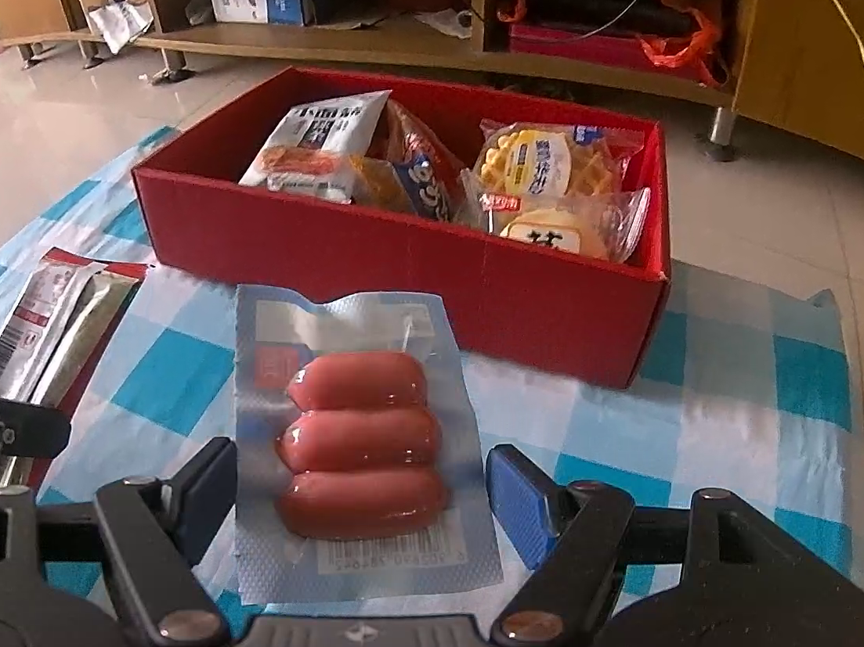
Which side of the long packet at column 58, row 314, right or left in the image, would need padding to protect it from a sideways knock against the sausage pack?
Right
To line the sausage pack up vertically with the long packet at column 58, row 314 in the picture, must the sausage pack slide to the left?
Yes
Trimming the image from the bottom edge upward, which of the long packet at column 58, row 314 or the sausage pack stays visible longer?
The long packet
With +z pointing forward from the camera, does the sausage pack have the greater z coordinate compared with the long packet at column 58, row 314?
No
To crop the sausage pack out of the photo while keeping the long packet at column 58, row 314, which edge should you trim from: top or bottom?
Bottom
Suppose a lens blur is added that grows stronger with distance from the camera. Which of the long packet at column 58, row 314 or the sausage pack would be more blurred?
The long packet
